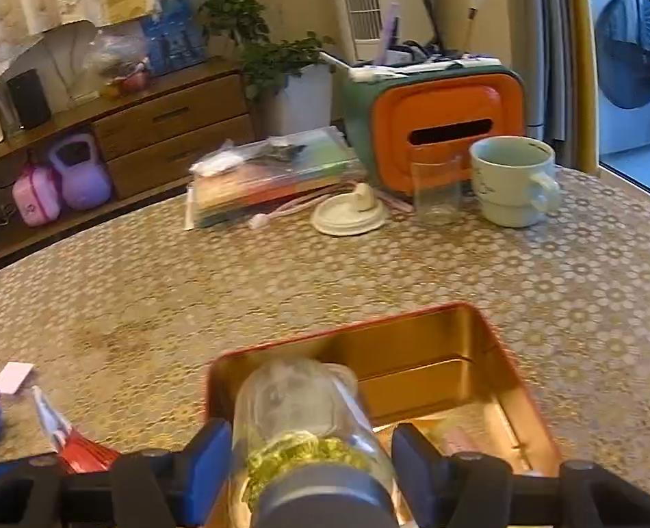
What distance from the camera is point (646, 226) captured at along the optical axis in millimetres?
470

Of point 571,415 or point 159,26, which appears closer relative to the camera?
point 571,415

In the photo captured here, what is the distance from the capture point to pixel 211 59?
5.840 ft

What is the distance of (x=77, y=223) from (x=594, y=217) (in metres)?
1.566

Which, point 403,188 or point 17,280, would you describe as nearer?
point 403,188

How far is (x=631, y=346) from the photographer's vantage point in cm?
34.3

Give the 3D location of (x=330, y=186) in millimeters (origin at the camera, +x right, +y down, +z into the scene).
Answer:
(7, -98, 636)

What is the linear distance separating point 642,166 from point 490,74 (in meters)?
1.637

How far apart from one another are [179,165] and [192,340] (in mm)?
1307

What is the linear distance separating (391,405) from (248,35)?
64.94 inches

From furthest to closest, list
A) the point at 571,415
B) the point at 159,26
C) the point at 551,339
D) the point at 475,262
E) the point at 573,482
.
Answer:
the point at 159,26
the point at 475,262
the point at 551,339
the point at 571,415
the point at 573,482

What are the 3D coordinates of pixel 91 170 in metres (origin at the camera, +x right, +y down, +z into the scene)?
(-0.778, -0.327, 1.567)

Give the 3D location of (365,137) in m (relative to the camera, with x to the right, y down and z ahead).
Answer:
(0.044, -0.140, 0.550)

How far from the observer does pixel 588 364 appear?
340 mm

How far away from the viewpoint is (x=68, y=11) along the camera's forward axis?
55.50 inches

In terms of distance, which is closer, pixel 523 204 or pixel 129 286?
pixel 523 204

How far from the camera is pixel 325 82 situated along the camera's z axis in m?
1.730

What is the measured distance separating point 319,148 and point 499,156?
222 millimetres

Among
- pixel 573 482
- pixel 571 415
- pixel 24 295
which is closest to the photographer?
pixel 573 482

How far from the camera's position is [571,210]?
0.518 metres

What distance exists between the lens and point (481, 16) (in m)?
1.498

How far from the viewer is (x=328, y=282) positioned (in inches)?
18.95

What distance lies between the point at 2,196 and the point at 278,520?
6.676 ft
